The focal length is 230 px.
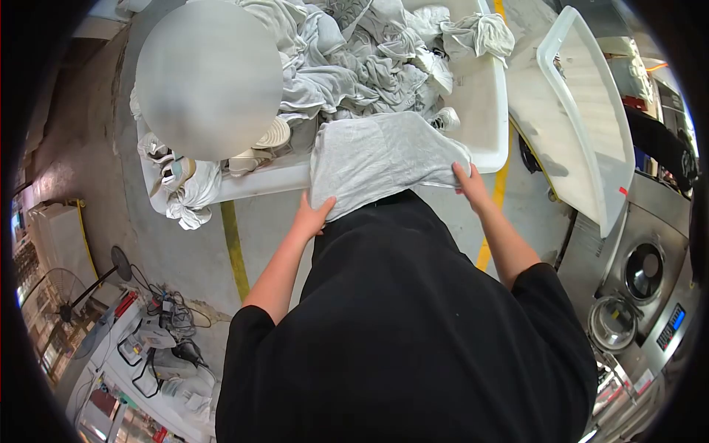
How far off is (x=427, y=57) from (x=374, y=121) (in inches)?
18.46

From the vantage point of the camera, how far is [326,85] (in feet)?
2.028

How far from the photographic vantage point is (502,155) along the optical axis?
642mm

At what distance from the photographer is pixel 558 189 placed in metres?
1.222

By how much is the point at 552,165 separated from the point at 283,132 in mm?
1664

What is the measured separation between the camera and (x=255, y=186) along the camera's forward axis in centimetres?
64.3

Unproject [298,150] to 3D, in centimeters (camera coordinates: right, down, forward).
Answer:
(-27.6, -35.1, 92.9)

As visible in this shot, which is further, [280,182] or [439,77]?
[439,77]

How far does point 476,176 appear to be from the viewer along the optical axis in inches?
21.08

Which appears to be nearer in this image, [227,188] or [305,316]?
[305,316]

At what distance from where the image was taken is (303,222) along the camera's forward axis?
51.7cm

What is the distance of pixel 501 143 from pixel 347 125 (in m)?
0.519

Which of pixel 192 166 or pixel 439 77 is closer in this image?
pixel 192 166

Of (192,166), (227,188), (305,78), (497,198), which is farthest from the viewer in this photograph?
(497,198)

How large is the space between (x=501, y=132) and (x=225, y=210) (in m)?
1.648

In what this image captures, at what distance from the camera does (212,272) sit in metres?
1.545

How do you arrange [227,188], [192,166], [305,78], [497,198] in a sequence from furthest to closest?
[497,198] > [227,188] > [305,78] > [192,166]

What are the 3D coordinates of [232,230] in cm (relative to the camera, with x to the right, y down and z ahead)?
(-92.8, -0.4, 146.1)

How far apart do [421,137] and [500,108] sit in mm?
350

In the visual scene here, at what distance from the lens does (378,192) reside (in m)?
0.611

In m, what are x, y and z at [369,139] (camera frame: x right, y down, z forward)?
(0.022, -0.237, 0.558)

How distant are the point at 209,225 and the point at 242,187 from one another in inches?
42.99

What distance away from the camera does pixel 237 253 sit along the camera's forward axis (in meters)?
1.554
